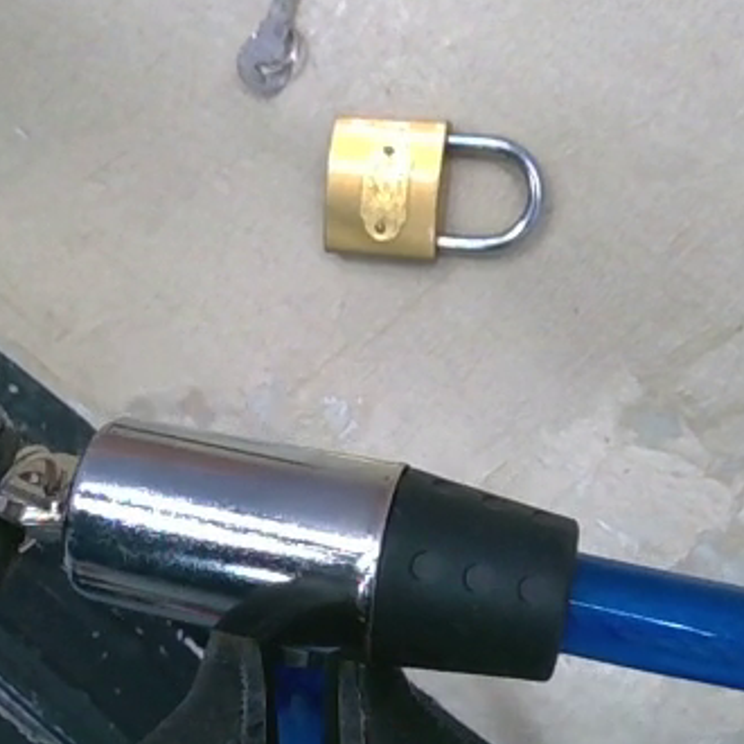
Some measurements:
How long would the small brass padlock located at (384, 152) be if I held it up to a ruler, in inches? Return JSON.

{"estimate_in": 2.2}

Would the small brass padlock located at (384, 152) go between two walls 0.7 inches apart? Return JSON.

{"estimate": false}

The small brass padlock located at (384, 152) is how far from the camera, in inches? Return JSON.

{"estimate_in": 10.1}

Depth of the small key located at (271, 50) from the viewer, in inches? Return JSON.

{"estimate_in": 10.6}

